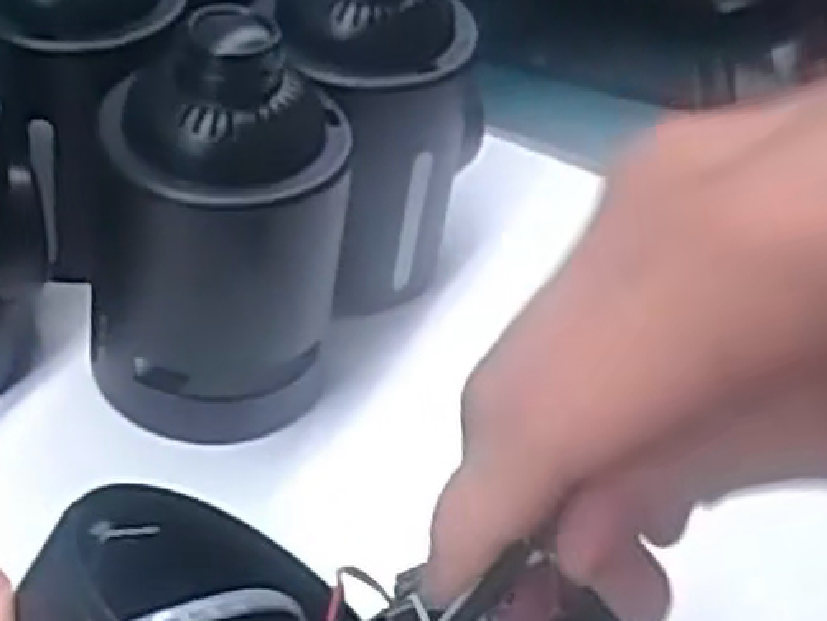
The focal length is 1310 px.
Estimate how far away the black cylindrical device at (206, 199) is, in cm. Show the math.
Edges: (231, 6), (211, 445)
True span ≈ 13.2 cm
Apparent span = √((231 - 211)² + (445 - 6)²) = 439 px
Depth = focal length × true span / apparent span = 1310 × 13.2 / 439 = 39.4 cm
